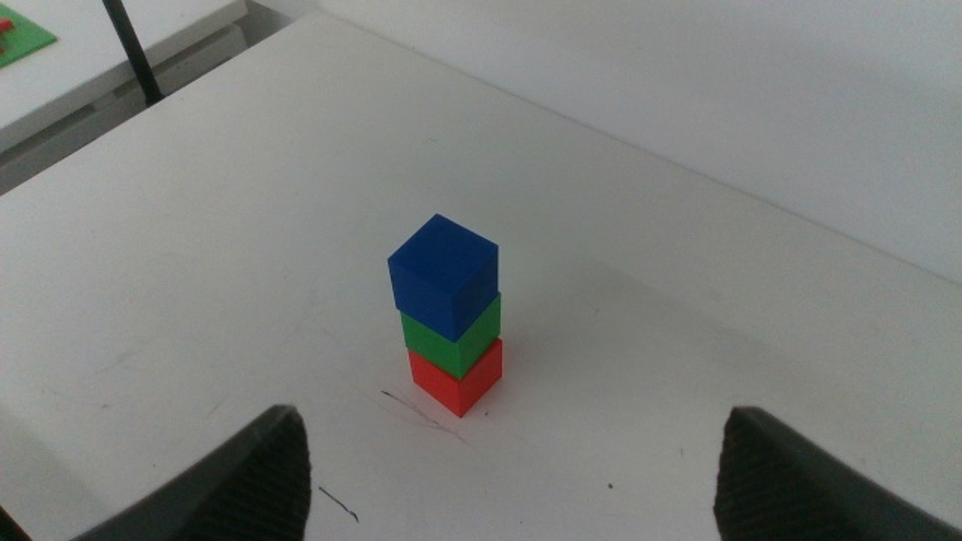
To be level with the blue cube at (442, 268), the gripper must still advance 11 in.
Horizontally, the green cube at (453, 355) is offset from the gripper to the left.
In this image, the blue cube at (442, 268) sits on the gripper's left.
